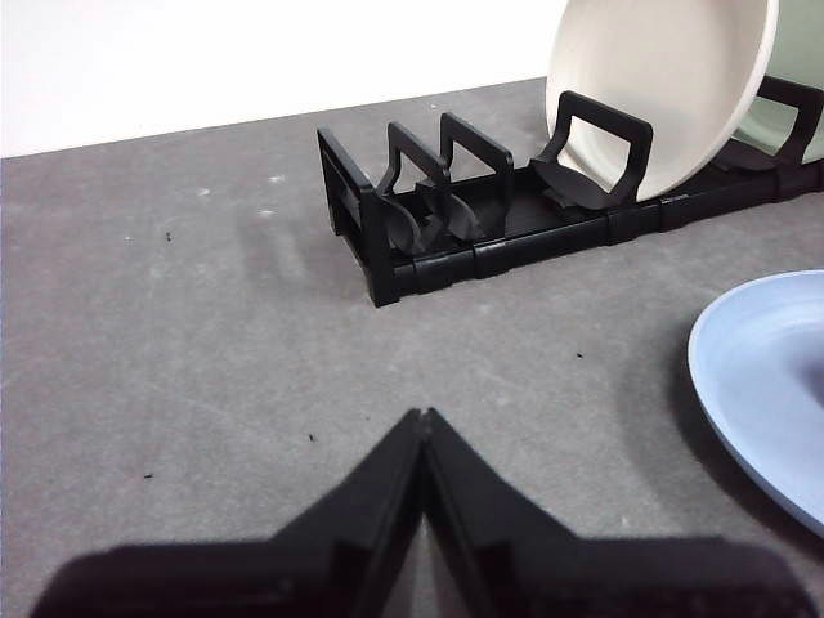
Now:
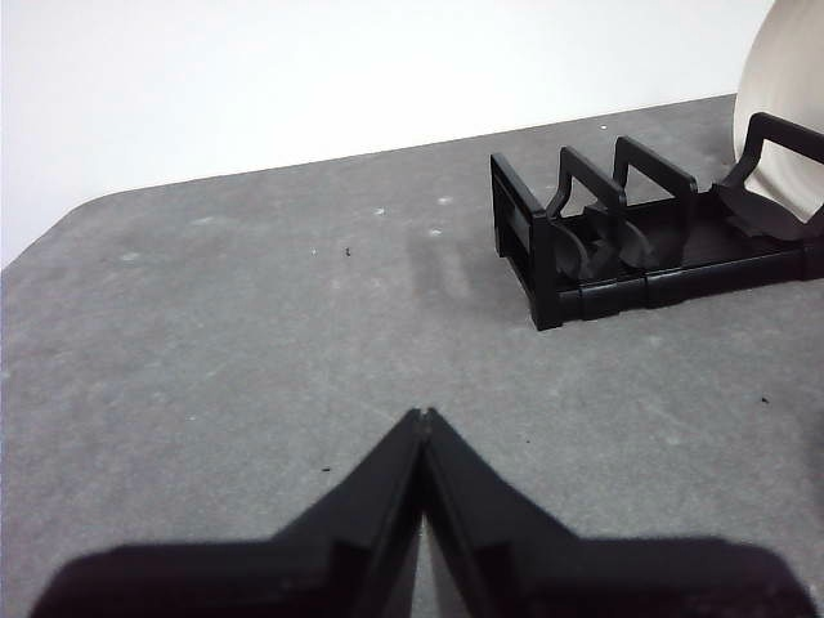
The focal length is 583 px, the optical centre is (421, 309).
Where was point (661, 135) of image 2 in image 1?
[486, 114]
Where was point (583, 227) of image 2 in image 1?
[416, 203]
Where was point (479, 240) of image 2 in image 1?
[313, 219]
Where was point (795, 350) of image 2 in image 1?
[603, 308]
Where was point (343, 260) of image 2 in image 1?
[163, 246]
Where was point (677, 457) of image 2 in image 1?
[507, 416]
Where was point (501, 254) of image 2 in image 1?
[337, 232]
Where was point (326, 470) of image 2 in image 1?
[148, 477]
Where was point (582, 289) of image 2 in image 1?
[416, 263]
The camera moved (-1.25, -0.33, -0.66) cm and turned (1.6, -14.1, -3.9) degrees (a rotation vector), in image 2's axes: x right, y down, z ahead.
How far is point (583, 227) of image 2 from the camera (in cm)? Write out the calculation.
Same point in image 1: (416, 203)
Lens distortion: small
With the camera's turn undone = (416, 203) rotated by (-1.6, 14.1, 3.9) degrees = (569, 222)
Shift in x = 569 − 583 = -14 px
Pixels from centre = 569 − 421 = 148 px
Depth = (focal length × move right − pixels from centre × move ahead) ÷ shift = (583 × (-1.25) − 148 × (-0.66)) ÷ (-14) = (-728.75 − (-97.68)) ÷ (-14) = -631.07 ÷ (-14) = 45.1 cm
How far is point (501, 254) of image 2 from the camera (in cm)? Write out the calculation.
Same point in image 1: (337, 232)
Lens distortion: small
With the camera's turn undone = (337, 232) rotated by (-1.6, 14.1, 3.9) degrees = (486, 248)
Shift in x = 486 − 501 = -15 px
Pixels from centre = 486 − 421 = 65 px
Depth = (focal length × move right − pixels from centre × move ahead) ÷ shift = (583 × (-1.25) − 65 × (-0.66)) ÷ (-15) = (-728.75 − (-42.9)) ÷ (-15) = -685.85 ÷ (-15) = 45.7 cm
